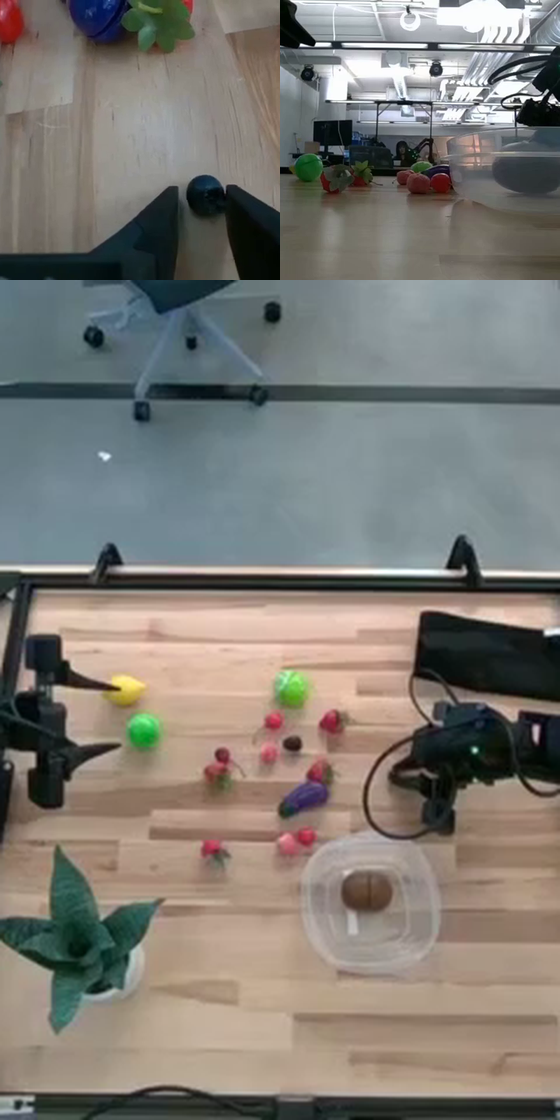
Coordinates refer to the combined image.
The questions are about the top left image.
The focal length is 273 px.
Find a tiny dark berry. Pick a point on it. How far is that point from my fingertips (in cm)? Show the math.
Where the fingertips would meet: at (206, 198), depth ≈ 10.9 cm
Tiny dark berry: at (203, 196), depth ≈ 10.4 cm
Forward = object depth - fingertip depth = 10.4 - 10.9 = -0.5 cm
Right of the fingertips ≈ -0.1 cm
Down from the fingertips ≈ -0.2 cm
Total distance = √(forward² + right² + down²) = √((-0.5)² + (-0.1)² + (-0.2)²) = 0.5 cm
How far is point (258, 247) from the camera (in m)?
0.07
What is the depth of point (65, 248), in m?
0.11
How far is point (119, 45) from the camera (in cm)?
15.5
